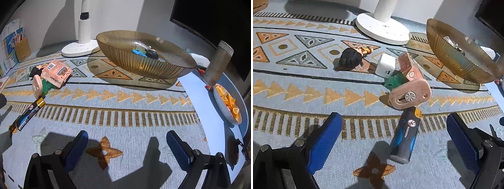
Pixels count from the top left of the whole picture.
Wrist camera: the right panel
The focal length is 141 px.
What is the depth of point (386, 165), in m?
0.127
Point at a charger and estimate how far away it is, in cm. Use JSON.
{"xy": [385, 66], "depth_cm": 21.5}
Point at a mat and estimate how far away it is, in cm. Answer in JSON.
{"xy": [280, 104], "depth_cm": 12.2}
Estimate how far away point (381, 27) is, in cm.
33.5
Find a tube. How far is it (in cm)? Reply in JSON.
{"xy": [406, 138], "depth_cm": 14.9}
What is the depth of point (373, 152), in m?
0.133
